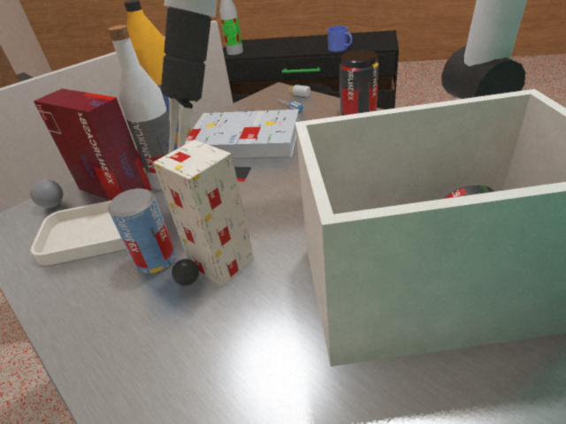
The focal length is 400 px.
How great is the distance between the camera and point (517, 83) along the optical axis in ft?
2.073

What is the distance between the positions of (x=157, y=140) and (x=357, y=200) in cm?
40.5

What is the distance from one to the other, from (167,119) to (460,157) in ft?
1.691

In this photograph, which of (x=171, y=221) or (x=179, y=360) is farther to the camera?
(x=171, y=221)

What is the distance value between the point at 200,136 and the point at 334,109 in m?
0.353

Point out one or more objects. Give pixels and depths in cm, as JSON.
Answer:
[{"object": "ball", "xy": [46, 193], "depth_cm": 76.6}, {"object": "tray", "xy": [76, 233], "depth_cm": 71.9}, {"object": "book", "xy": [248, 132], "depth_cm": 89.2}]

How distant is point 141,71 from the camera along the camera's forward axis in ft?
2.276

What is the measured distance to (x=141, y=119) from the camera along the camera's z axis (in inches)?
28.11

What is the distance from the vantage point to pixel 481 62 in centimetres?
62.3

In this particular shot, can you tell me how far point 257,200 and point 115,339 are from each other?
0.339 metres

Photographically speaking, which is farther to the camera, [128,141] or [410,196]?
[128,141]

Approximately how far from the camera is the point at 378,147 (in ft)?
1.669

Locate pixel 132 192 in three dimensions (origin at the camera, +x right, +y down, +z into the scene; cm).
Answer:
(-22.3, -2.9, 58.7)

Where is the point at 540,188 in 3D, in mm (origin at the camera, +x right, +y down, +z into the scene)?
(221, -20, 340)

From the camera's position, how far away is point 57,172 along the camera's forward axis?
3.685ft

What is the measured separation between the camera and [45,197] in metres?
0.767

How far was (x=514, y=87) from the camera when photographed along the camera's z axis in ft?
2.081
